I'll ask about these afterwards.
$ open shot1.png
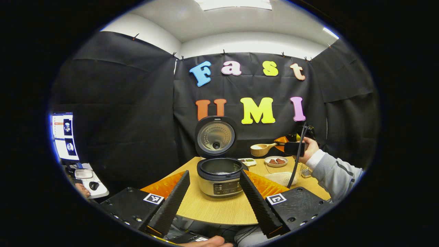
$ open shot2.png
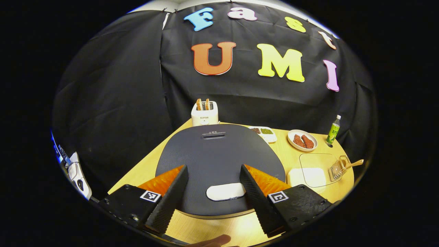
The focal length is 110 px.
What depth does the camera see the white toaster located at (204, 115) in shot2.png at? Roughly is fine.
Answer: 47 centimetres
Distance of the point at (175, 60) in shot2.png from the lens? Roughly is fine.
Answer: 62 centimetres
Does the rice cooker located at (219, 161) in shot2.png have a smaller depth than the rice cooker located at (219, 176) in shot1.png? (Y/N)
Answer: Y
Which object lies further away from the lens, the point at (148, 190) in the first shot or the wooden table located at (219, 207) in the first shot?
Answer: the wooden table located at (219, 207) in the first shot
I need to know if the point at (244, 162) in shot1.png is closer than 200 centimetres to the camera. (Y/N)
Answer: Y
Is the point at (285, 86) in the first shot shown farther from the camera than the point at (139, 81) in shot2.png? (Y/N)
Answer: Y
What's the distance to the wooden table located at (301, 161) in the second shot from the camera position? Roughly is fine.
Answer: 35 centimetres
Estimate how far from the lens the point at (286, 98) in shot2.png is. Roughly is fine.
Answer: 61 centimetres
